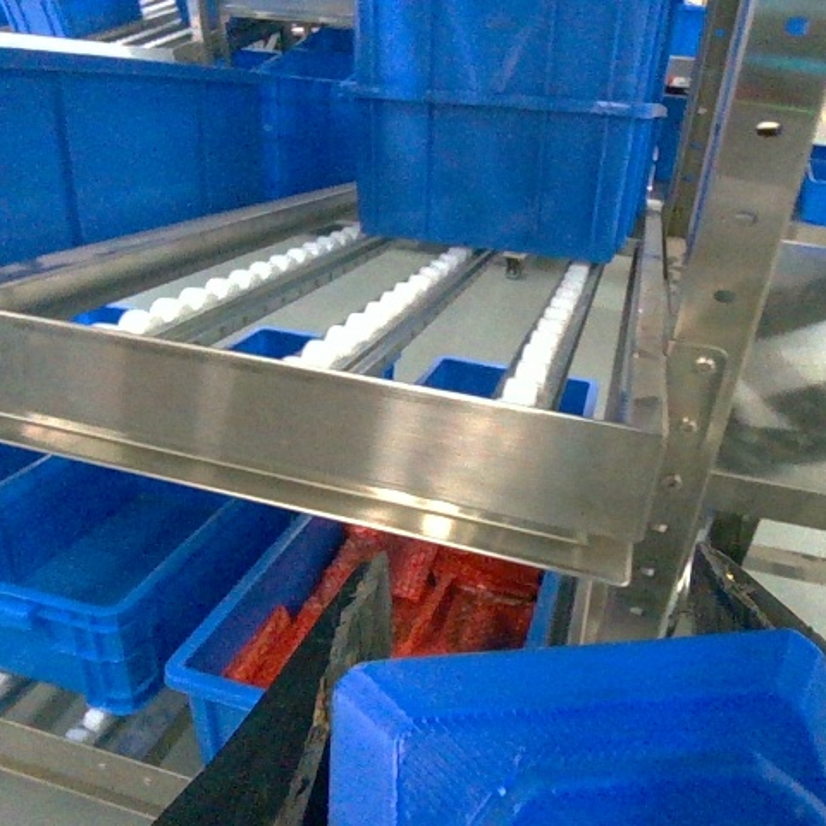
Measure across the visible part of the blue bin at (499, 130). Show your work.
Actual size ~ 32.1 cm
Edges: (369, 130), (651, 130)
Size in the image = 651 - 369 = 282 px
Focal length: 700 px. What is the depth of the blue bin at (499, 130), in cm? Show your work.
Distance from the camera = focal length * actual size / size in the image = 700 * 32.1 / 282 = 79.7 cm
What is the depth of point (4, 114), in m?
0.51
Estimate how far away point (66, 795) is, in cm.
85.7
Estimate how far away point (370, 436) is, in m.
0.40
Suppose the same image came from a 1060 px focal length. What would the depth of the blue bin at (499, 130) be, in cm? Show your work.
Distance from the camera = focal length * actual size / size in the image = 1060 * 32.1 / 282 = 120.7 cm
